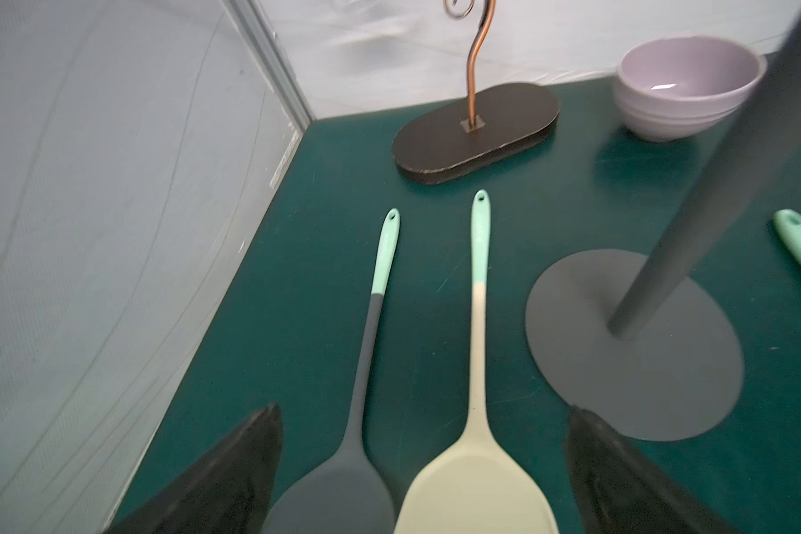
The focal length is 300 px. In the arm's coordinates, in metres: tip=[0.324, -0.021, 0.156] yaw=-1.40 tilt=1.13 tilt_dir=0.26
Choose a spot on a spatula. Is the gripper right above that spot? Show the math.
Spatula: at (473, 494)
Where the gripper would land: (461, 465)
Error right in the picture ≈ 0.006 m
Error up in the picture ≈ -0.014 m
Picture right, in the arm's axes = (cos(yaw), sin(yaw)) = (cos(-1.40), sin(-1.40)) = (0.170, -0.985)
Picture up, in the arm's axes = (-sin(yaw), cos(yaw)) = (0.985, 0.170)
Move = error right × picture right + error up × picture up = 0.006 × (0.170, -0.985) + (-0.014) × (0.985, 0.170) = (-0.013, -0.008) m
New position = tip + move = (0.324, -0.021) + (-0.013, -0.008) = (0.311, -0.029) m
Length of the move = √((-0.013)² + (-0.008)²) = 0.015 m
Lined up (within 0.02 m)? 0.015 < 0.02, so yes
